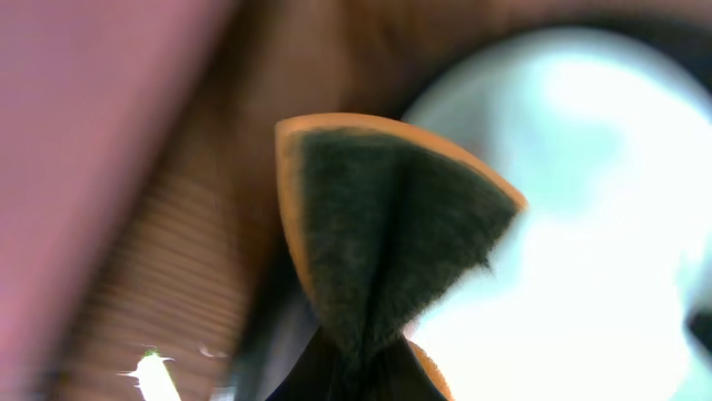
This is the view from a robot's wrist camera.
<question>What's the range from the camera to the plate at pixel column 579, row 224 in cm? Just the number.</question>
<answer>15.2</answer>
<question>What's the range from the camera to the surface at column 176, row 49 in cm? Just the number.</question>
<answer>11.9</answer>
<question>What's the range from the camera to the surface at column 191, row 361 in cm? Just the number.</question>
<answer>12.5</answer>
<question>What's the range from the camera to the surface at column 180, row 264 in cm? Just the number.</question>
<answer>12.2</answer>
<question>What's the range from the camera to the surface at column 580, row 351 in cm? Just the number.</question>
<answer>15.5</answer>
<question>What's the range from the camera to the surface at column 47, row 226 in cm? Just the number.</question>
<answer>11.2</answer>
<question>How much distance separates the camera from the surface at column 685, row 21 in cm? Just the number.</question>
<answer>17.1</answer>
